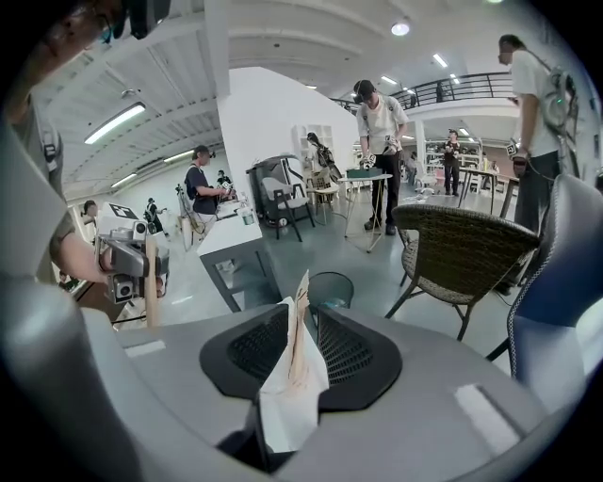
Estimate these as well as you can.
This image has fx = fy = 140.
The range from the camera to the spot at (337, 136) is 3231 mm.
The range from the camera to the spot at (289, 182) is 2071 mm.
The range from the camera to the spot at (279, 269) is 1275 mm.
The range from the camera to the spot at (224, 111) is 1751 mm.
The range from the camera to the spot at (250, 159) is 2292 mm.
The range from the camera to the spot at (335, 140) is 3253 mm.
